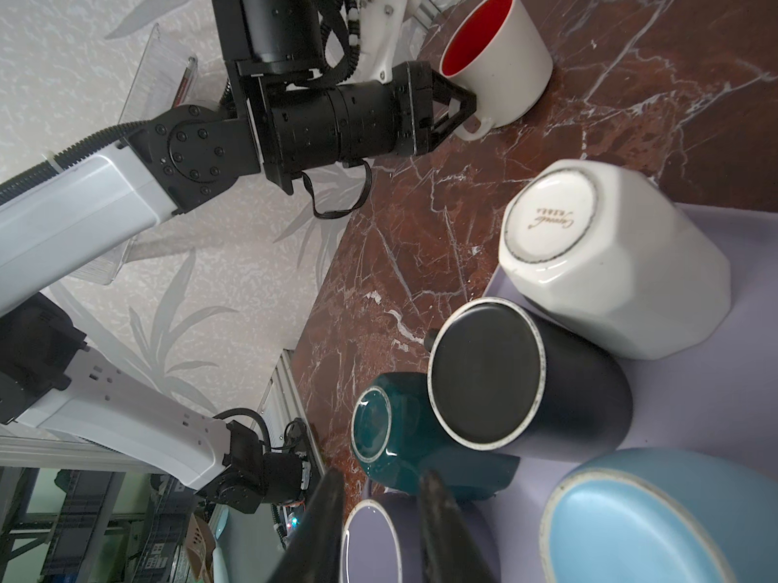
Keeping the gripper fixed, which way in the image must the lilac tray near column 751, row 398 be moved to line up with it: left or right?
Left.
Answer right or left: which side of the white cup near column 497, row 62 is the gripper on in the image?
Left.
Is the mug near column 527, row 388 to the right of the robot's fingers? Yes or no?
Yes.
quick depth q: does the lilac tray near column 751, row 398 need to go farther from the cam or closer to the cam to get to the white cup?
Farther.
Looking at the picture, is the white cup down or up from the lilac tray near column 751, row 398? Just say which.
Up.
